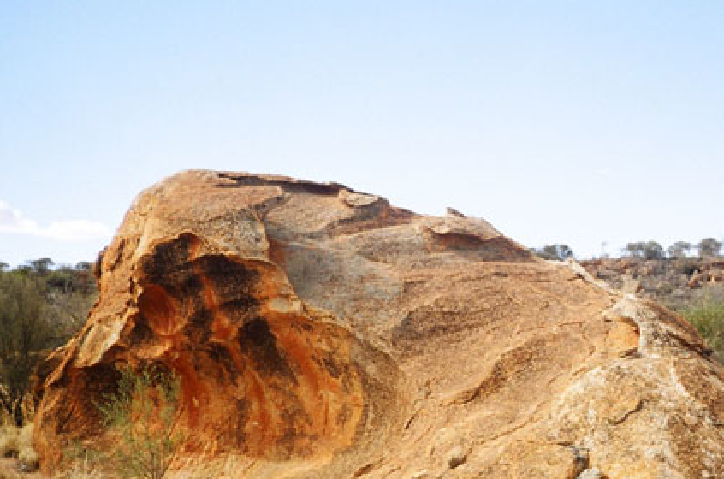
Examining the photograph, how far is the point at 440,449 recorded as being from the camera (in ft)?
22.0

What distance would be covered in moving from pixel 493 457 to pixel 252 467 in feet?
10.3

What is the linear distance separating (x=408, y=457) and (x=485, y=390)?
0.97 meters

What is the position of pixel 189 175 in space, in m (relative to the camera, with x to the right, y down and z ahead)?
(-2.14, -0.79, 10.22)

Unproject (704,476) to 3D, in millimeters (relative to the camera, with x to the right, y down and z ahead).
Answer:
(2556, 1779, 5425)

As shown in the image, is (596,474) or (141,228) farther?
(141,228)

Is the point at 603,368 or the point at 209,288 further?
the point at 209,288

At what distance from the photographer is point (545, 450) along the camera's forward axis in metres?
6.05

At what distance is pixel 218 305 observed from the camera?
8.85m

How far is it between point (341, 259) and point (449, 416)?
2576 millimetres

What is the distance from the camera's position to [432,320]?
8.24 m

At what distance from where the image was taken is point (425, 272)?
29.3ft

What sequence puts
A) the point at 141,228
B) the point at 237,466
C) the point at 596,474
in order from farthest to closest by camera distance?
the point at 141,228 > the point at 237,466 > the point at 596,474

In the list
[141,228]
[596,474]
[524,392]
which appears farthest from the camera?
[141,228]

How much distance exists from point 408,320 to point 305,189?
115 inches

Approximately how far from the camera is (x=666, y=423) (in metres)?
5.85

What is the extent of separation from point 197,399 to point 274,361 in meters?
1.35

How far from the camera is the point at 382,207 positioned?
400 inches

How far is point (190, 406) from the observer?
31.2 ft

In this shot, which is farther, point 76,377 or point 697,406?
point 76,377

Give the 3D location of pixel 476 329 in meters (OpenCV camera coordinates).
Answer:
(1.23, 0.96, 8.12)

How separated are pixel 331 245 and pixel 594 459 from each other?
4.34 metres

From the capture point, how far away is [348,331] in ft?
26.5
